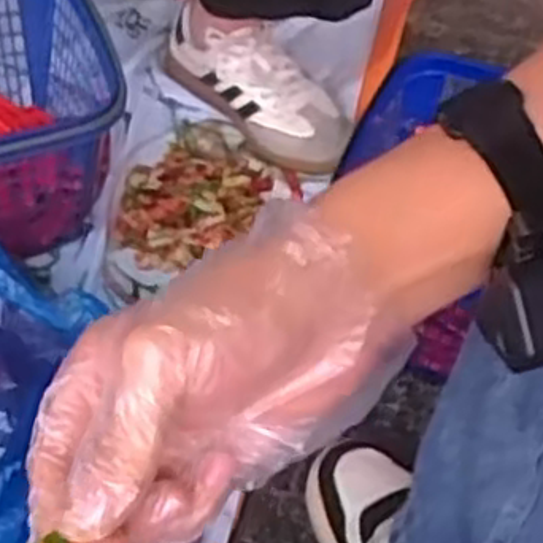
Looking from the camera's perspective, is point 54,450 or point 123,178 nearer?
point 54,450

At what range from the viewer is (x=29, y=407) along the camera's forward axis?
2.133 feet

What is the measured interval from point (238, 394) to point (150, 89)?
0.736 meters

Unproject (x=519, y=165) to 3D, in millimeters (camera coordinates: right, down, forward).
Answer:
(82, -34, 356)

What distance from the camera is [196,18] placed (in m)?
0.992

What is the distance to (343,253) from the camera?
334mm

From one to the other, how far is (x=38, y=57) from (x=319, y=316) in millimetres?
700

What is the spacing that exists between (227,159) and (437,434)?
0.431 meters

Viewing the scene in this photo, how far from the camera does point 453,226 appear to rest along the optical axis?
360 mm

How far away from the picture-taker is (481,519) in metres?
0.611

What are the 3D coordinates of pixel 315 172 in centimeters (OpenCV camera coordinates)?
(4.0, -9.2, 99.1)

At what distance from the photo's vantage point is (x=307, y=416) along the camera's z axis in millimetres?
368

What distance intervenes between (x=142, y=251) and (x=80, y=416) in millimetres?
568

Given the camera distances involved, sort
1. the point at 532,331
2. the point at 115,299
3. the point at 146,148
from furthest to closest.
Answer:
the point at 146,148, the point at 115,299, the point at 532,331

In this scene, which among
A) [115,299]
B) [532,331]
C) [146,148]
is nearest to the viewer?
[532,331]

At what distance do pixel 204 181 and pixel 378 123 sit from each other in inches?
6.66

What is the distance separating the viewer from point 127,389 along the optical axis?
33.1 cm

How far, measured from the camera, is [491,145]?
1.177 feet

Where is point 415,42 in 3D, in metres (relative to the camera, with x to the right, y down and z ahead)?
(0.150, -0.241, 1.140)

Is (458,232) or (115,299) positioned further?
(115,299)

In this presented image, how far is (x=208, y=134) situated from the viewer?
101.9 centimetres

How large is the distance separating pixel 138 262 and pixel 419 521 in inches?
14.57
